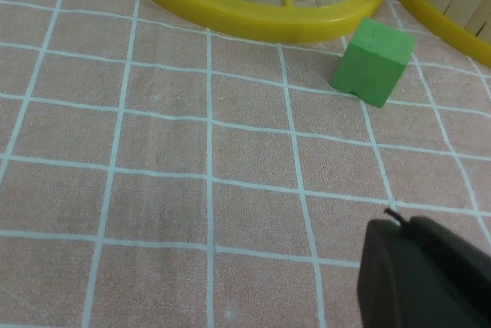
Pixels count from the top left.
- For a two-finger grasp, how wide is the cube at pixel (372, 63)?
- 3.5 cm
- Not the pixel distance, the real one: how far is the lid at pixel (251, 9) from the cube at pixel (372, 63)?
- 8.5 cm
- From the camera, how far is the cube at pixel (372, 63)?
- 30.6 cm
